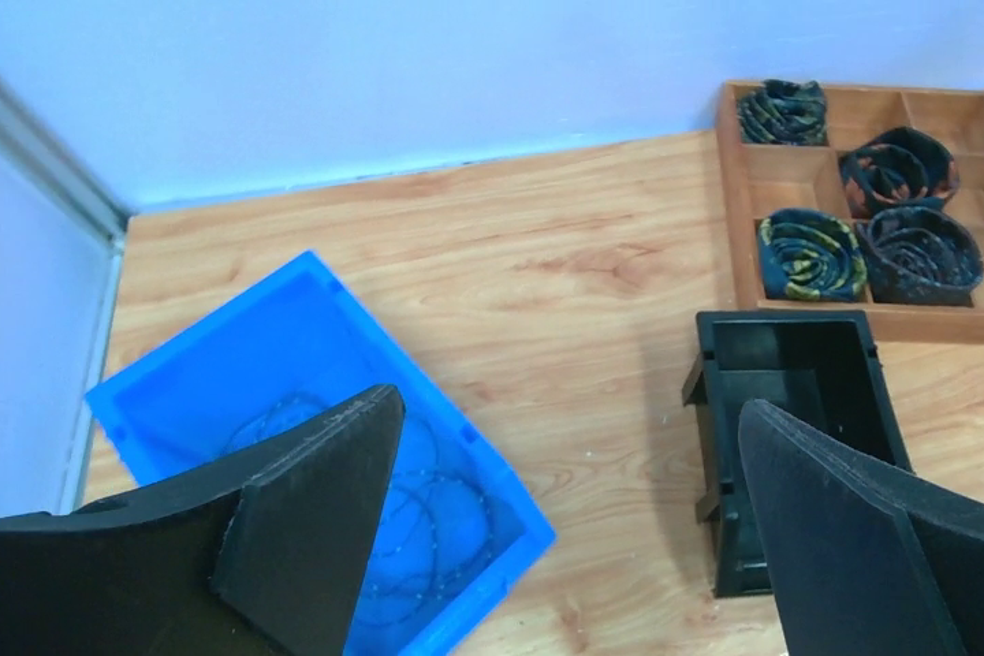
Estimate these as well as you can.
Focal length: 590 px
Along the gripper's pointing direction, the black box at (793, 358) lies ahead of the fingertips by 200 mm.
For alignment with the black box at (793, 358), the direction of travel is right.
